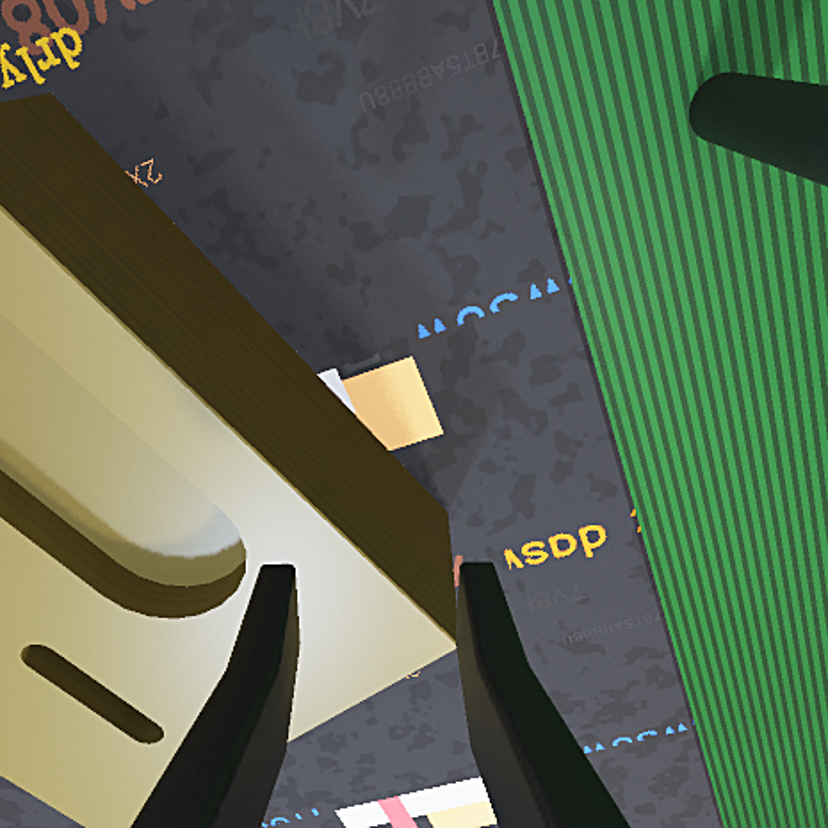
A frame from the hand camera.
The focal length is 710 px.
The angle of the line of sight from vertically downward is 29°.
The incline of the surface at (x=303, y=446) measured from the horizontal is 90°.
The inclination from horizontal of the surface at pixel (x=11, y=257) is 0°.
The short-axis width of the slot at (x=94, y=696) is 1.1 cm.
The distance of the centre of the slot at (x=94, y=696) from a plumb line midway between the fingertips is 10.3 cm.
